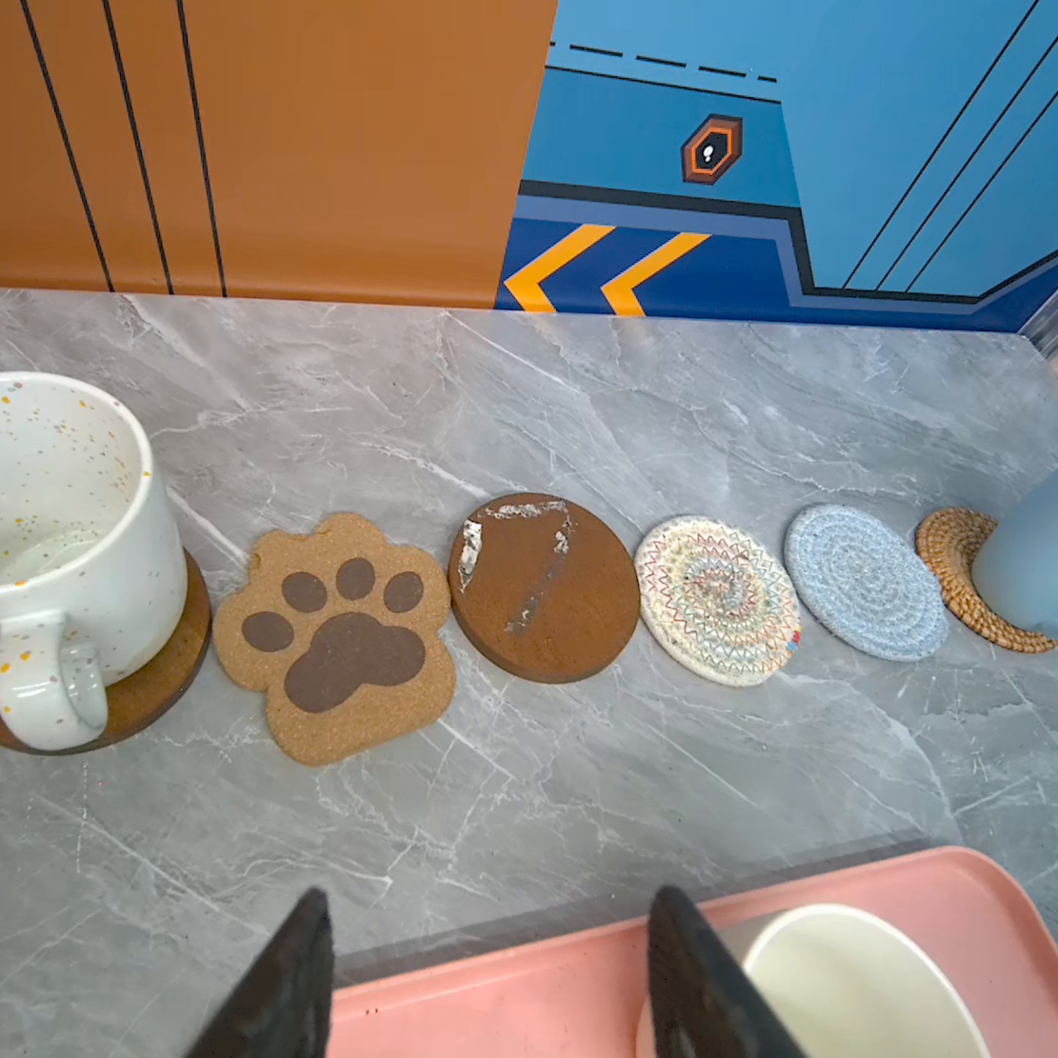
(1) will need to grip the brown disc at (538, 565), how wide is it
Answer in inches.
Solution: 4.2
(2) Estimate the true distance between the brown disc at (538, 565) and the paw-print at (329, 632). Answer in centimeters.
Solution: 11.8
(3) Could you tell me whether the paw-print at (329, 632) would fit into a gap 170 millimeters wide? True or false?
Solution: True
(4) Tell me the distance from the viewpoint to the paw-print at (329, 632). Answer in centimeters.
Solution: 31.7
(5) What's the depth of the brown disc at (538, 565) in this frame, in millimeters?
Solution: 358
